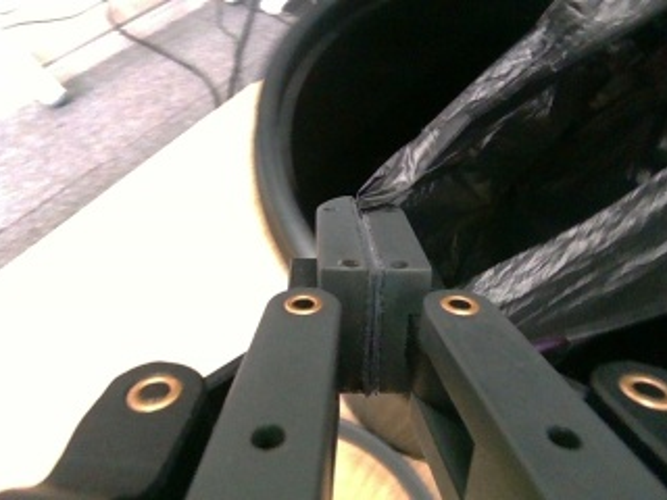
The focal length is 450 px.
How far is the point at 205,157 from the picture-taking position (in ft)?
1.674

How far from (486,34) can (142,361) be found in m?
0.363

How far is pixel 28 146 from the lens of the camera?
1.359m

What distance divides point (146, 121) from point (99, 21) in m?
0.598

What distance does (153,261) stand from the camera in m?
0.442

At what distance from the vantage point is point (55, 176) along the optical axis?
4.277 feet

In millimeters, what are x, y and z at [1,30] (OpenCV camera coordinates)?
(-1211, -802, 1623)

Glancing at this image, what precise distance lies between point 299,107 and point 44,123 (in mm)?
1548

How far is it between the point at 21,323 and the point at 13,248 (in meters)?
0.950

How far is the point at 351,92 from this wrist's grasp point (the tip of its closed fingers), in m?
0.154

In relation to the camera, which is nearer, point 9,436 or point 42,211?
point 9,436

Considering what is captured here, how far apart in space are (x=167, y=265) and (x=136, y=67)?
1.383 meters

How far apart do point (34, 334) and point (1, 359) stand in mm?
32

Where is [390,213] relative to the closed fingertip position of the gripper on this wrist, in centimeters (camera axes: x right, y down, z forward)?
(1.2, -0.6, 2.0)

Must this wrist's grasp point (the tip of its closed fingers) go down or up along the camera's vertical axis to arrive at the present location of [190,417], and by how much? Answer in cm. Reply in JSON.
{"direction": "down", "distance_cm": 2.6}

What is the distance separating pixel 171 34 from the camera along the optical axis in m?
1.648

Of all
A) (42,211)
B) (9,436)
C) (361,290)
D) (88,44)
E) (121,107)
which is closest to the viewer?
(361,290)

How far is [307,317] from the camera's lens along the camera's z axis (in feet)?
0.249

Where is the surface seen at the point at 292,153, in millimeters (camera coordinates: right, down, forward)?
(-17, -41, 189)

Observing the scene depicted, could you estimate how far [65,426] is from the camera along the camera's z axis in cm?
36.6

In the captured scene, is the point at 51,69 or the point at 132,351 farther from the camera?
the point at 51,69

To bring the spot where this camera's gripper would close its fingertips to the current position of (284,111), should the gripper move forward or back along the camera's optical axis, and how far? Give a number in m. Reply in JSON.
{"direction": "forward", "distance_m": 0.073}

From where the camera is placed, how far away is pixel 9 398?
37.6cm

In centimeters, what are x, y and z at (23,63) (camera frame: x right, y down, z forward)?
(-103.7, -62.5, 149.2)

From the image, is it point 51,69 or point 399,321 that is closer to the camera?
point 399,321

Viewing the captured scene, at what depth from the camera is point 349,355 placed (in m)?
0.092

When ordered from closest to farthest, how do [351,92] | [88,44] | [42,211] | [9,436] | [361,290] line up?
[361,290] < [351,92] < [9,436] < [42,211] < [88,44]
